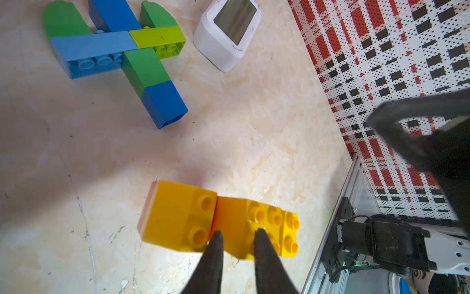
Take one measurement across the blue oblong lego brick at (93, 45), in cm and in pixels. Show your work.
Real span ≈ 2.0 cm
Opposite edges: (92, 34), (95, 56)
Span in pixels = sqrt((95 - 92)^2 + (56 - 34)^2) = 22 px
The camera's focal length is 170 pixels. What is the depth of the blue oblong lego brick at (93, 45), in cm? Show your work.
Depth = focal length * real span / span in pixels = 170 * 2.0 / 22 = 15.5 cm
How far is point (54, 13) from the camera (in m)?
0.143
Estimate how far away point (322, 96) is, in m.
0.515
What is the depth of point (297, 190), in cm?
35.2
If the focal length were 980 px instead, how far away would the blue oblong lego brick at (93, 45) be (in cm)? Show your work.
Depth = focal length * real span / span in pixels = 980 * 2.0 / 22 = 89.1 cm
